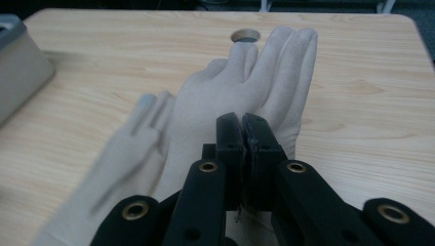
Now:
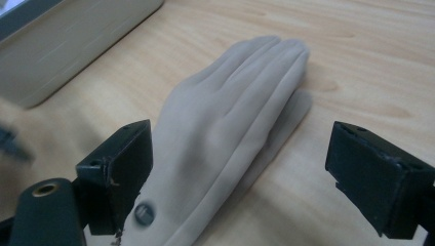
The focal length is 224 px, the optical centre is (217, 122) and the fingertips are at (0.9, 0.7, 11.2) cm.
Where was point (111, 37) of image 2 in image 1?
[6, 111]
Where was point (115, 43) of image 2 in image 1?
[11, 116]
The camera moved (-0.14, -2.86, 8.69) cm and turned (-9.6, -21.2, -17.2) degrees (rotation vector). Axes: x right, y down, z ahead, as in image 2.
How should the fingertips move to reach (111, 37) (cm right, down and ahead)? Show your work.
In image 1: (6, 111)
Lens distortion: small
Corrected for the turn = (6, 111) rotated by (9.6, 21.2, 17.2) degrees = (135, 39)
Shift in x = 135 − 111 = 24 px
Pixels from centre = 135 − 217 = -82 px
Depth = (focal length × move right − pixels from centre × move ahead) ÷ shift = (224 × (-0.14) − (-82) × 8.69) ÷ 24 = (-31.36 − (-712.58)) ÷ 24 = 681.22 ÷ 24 = 28.4 cm
Right of the camera ≈ -13.6 cm
Down from the camera ≈ -10.9 cm
Offset = (right, down, depth) − fingertips = (-13.6, -10.9, 28.4) − (0.9, 0.7, 11.2) = (-14.5, -11.6, 17.2) cm
If I closed now, would that point be between the fingertips? no
